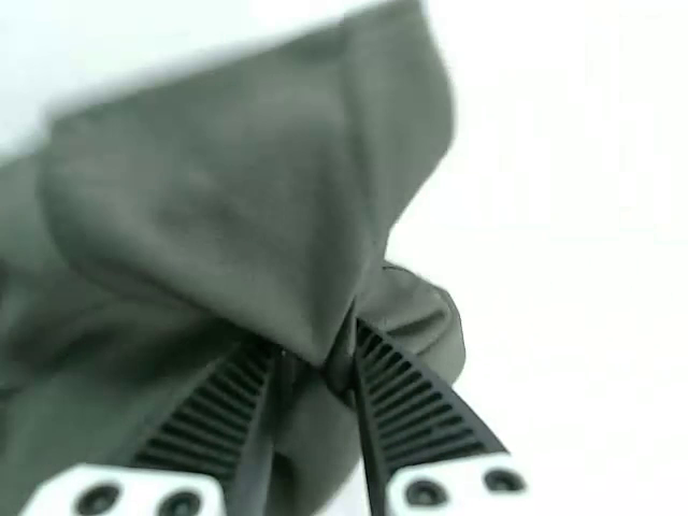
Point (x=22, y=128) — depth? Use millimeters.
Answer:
165
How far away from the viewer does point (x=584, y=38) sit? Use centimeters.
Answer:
16.1
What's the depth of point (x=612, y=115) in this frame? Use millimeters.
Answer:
169
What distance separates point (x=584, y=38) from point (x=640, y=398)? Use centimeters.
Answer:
15.0
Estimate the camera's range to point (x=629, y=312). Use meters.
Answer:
0.196
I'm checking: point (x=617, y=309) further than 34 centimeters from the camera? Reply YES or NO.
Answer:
NO
